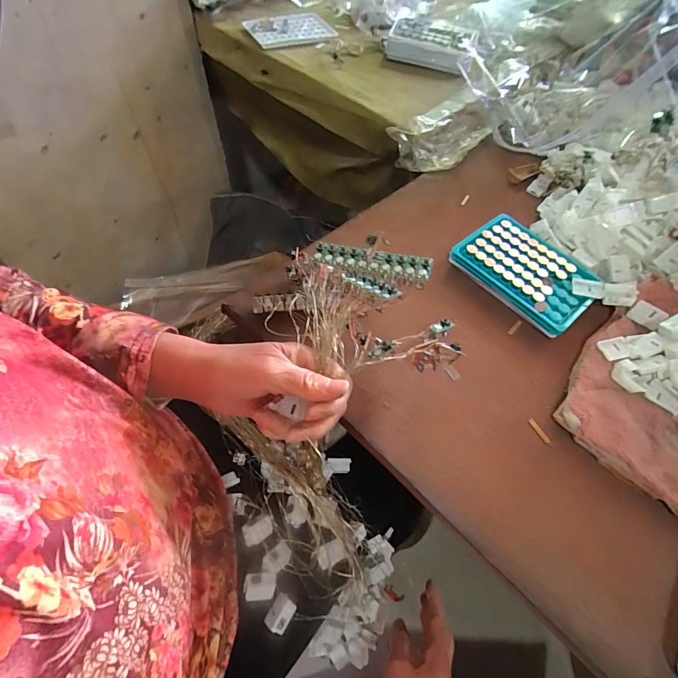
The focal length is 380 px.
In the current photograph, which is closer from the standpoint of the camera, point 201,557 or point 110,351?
point 110,351

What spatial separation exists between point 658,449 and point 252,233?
81.7 cm

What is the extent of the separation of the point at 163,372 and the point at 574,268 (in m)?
0.399

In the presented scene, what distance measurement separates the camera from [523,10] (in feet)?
2.186

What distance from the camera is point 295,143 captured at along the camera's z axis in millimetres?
655

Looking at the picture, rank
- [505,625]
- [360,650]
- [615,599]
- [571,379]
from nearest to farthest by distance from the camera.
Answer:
[615,599] < [571,379] < [360,650] < [505,625]

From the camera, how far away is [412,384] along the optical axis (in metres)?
0.326

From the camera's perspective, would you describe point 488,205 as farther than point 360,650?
Yes

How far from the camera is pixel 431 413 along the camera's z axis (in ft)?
1.033

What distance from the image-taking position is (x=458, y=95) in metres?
0.543

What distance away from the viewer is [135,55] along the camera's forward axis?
604mm

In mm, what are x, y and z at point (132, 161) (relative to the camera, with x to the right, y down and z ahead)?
(-372, -319, 680)

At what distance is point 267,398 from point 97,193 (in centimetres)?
63.7

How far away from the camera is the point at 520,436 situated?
1.012 feet

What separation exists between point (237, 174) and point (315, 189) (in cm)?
65.1

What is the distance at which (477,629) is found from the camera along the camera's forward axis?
32.23 inches

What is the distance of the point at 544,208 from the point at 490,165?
96 millimetres

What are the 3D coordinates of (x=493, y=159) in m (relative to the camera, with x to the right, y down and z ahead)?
(0.207, -0.239, 0.503)

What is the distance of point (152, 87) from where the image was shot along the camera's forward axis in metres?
0.634

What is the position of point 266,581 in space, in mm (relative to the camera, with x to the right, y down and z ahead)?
(-66, 219, 341)

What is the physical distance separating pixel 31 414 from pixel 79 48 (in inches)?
24.47

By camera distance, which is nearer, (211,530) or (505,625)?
(211,530)

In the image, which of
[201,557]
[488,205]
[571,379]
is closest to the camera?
[201,557]
